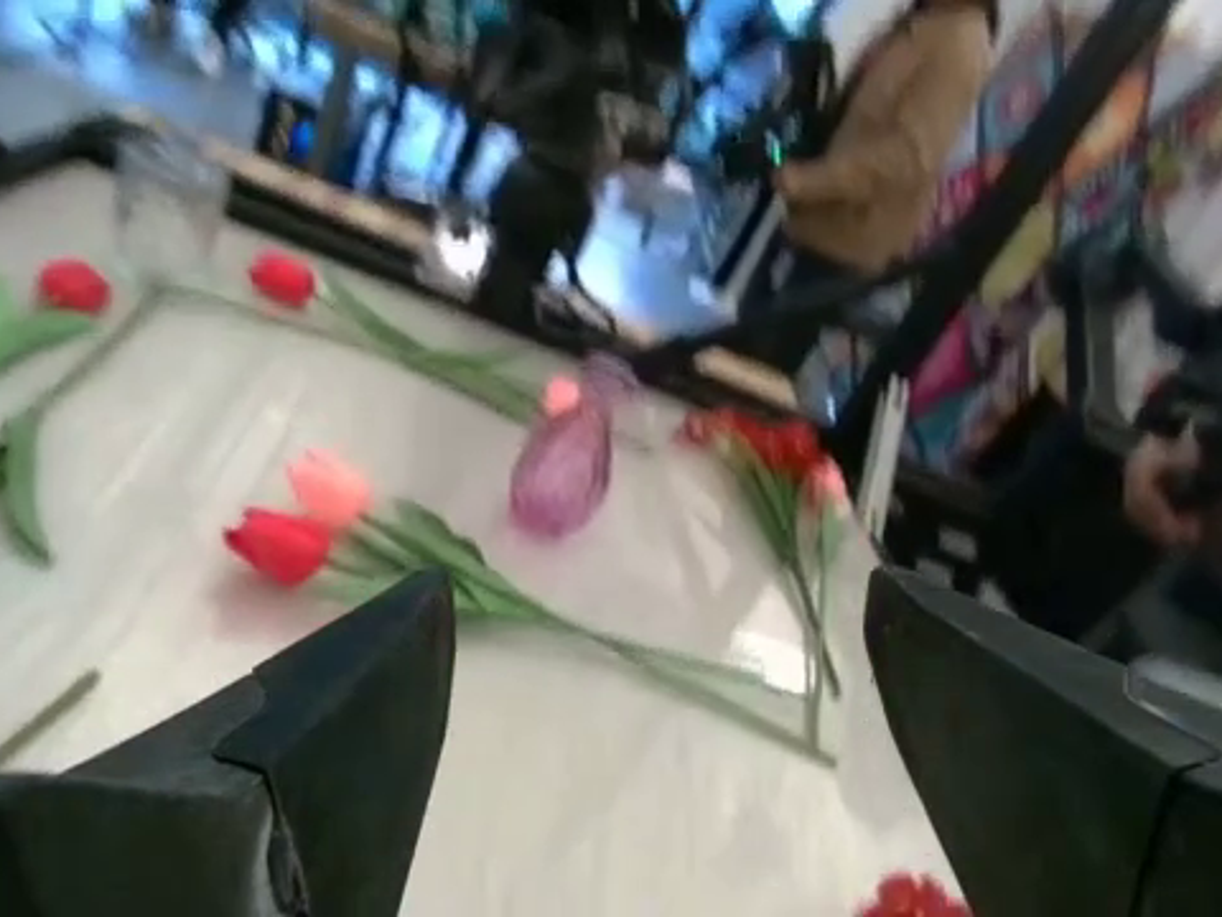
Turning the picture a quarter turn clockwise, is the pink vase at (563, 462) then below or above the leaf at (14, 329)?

below

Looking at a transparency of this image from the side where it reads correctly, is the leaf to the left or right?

left

